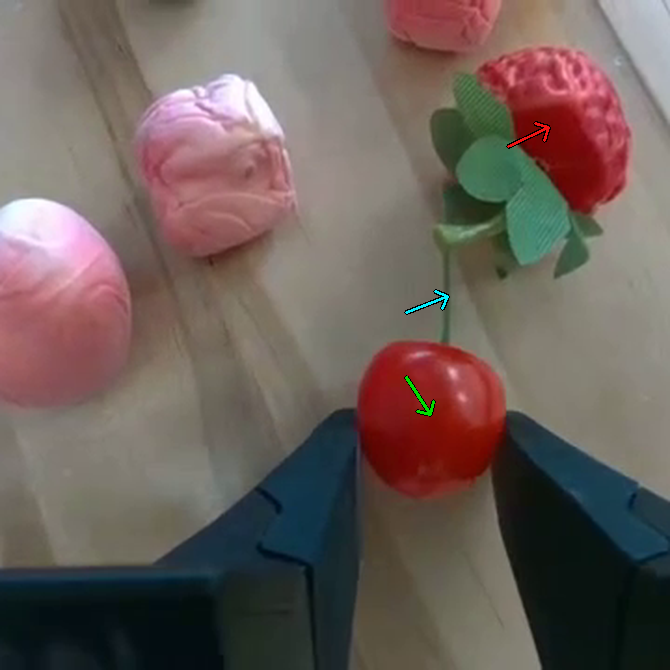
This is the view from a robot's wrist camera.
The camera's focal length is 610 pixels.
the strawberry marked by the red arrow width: 0.018 metres
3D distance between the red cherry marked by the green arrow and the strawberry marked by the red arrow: 0.049 metres
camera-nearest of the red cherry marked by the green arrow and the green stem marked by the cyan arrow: The red cherry
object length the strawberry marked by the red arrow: 0.027 metres
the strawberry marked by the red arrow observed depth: 0.097 metres
